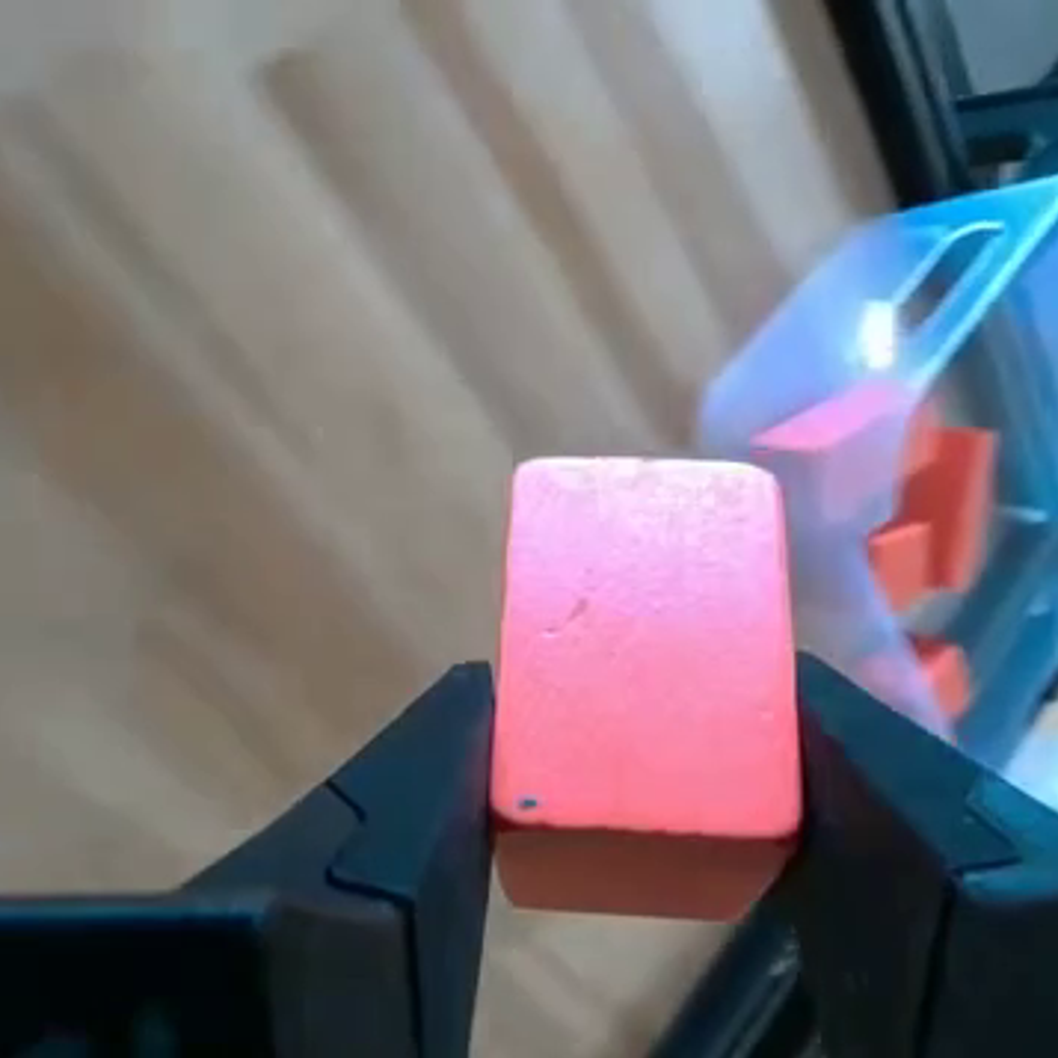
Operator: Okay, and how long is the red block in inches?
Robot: About 1.9 inches.
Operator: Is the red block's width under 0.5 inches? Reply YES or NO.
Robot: NO.
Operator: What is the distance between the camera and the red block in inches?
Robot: About 3.6 inches.
